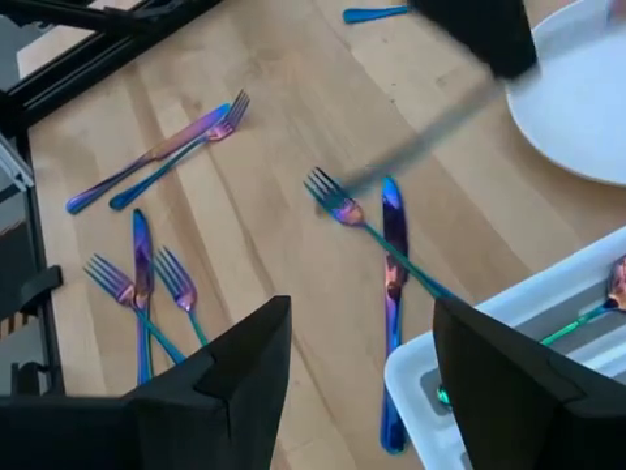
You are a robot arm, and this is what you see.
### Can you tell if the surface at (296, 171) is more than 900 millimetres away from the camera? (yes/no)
No

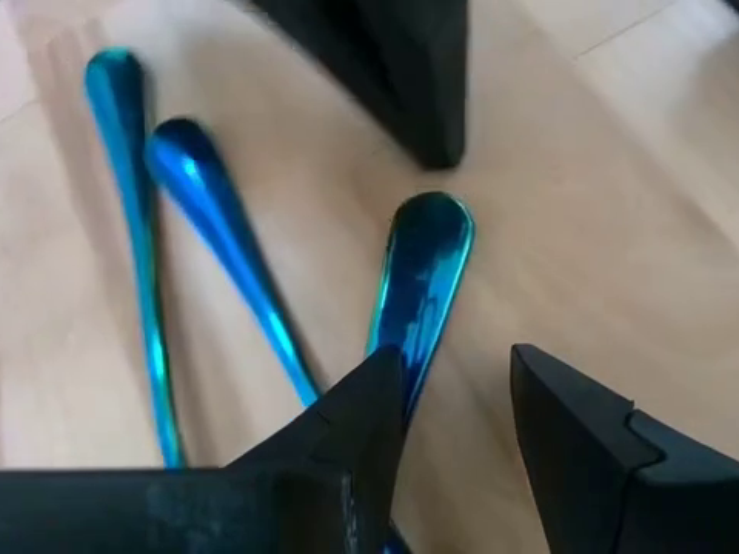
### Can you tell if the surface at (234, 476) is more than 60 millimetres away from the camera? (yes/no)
No

